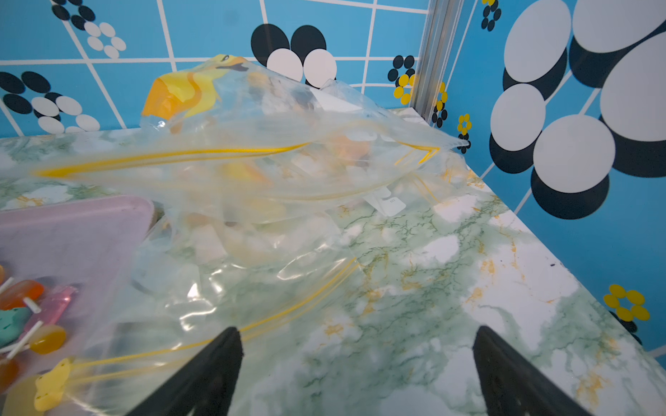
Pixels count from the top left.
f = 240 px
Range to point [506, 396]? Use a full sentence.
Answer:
Point [506, 396] lies at roughly 7.4 cm from the camera.
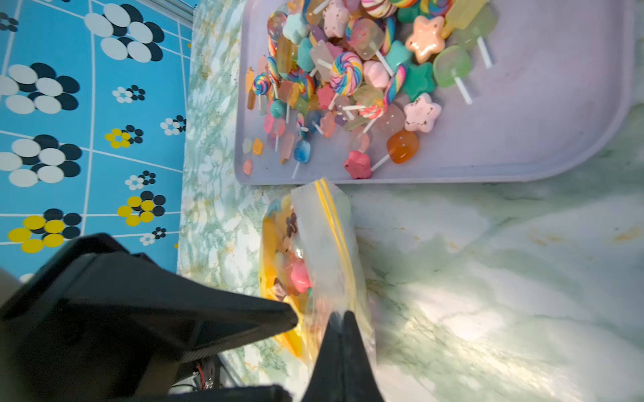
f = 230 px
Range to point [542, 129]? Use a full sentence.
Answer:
Point [542, 129] lies at roughly 11.6 cm from the camera.
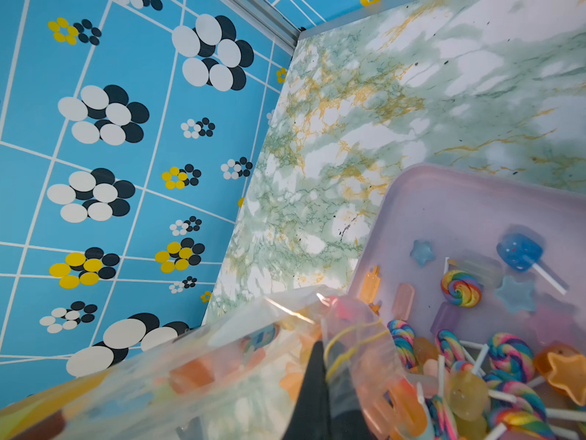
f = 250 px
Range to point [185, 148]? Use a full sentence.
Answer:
Point [185, 148] lies at roughly 53.5 cm from the camera.
